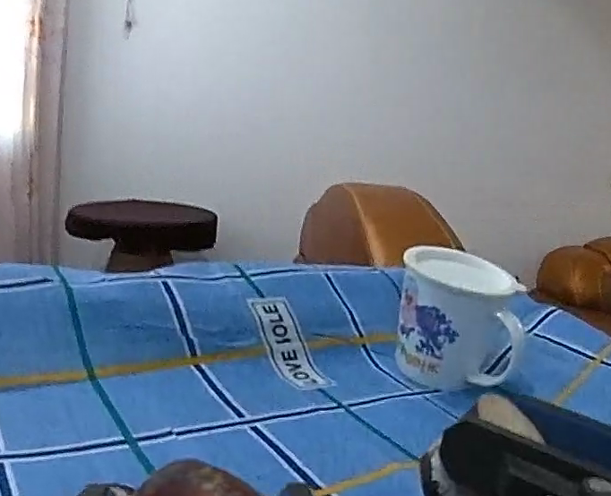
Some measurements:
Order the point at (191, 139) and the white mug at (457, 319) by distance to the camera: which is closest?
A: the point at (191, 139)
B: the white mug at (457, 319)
B
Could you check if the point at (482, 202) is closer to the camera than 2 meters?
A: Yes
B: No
B
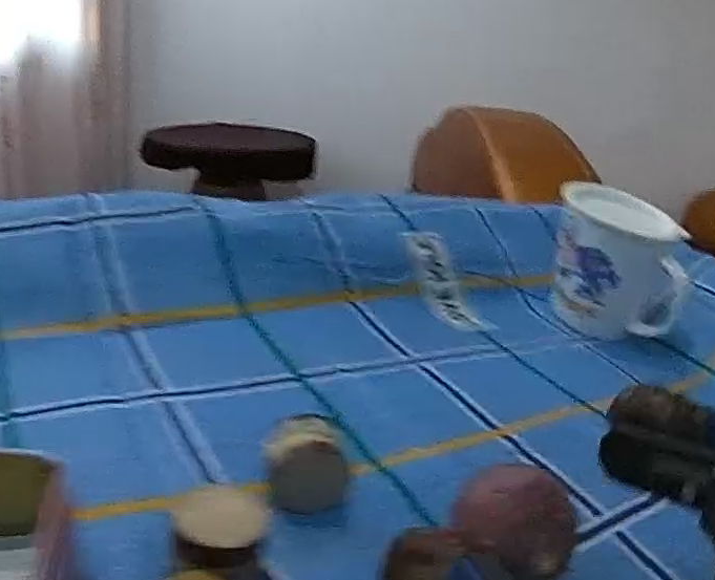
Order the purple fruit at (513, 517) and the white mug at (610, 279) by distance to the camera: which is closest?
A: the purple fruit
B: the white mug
A
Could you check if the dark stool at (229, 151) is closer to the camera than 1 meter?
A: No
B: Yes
A
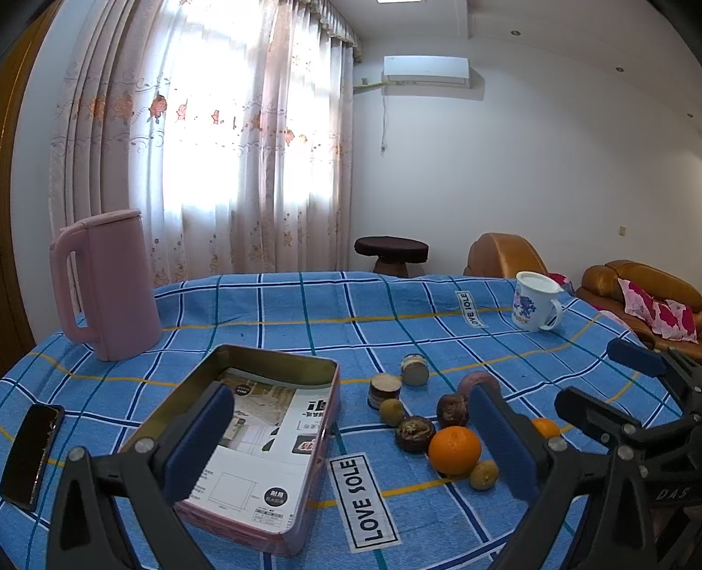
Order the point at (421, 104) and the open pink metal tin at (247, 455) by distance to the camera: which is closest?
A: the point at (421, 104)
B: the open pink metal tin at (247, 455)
B
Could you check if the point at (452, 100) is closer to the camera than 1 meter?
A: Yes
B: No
B
